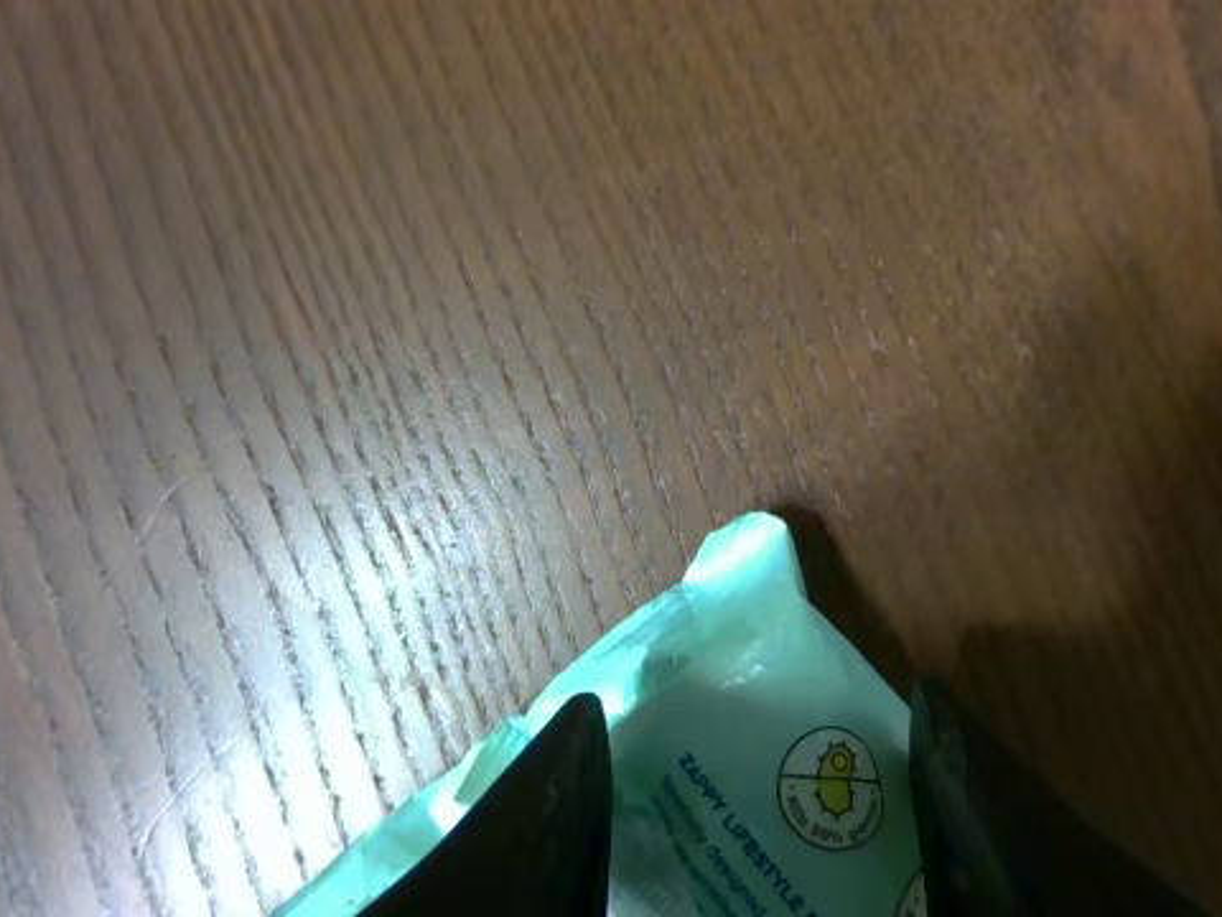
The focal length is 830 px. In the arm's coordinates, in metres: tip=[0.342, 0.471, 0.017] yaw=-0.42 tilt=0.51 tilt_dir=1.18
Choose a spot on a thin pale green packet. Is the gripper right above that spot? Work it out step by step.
Thin pale green packet: at (759, 722)
Where the gripper would land: (736, 758)
Gap right in the picture ≈ 0.003 m
Gap up in the picture ≈ 0.005 m
Picture right, in the arm's axes = (cos(yaw), sin(yaw)) = (cos(-0.42), sin(-0.42)) = (0.913, -0.408)
Picture up, in the arm's axes = (-sin(yaw), cos(yaw)) = (0.408, 0.913)
Move = gap right * picture right + gap up * picture up = 0.003 * (0.913, -0.408) + 0.005 * (0.408, 0.913) = (0.005, 0.003) m
Goal = tip + move = (0.342, 0.471) + (0.005, 0.003) = (0.347, 0.474) m
Distance to move = sqrt(0.005^2 + 0.003^2) = 0.006 m
Lined up (within 0.02 m)? 0.006 < 0.02, so yes
